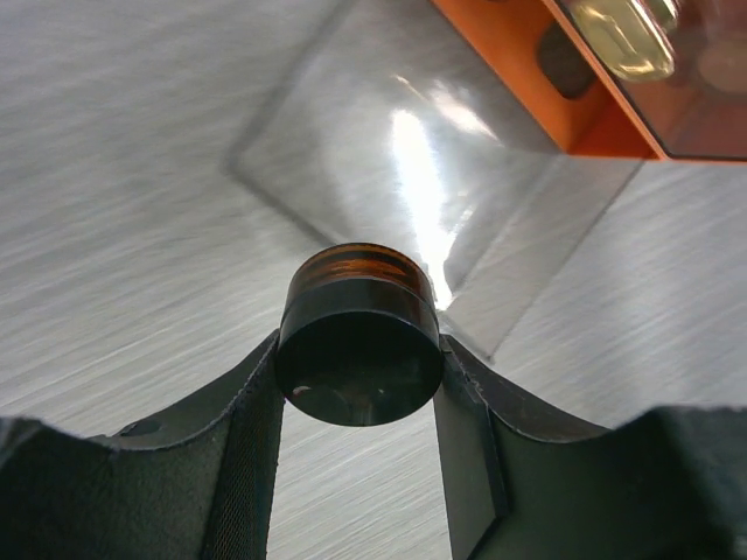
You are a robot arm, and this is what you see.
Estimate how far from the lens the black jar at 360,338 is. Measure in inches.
4.9 in
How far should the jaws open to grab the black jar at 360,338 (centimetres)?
4.4 cm
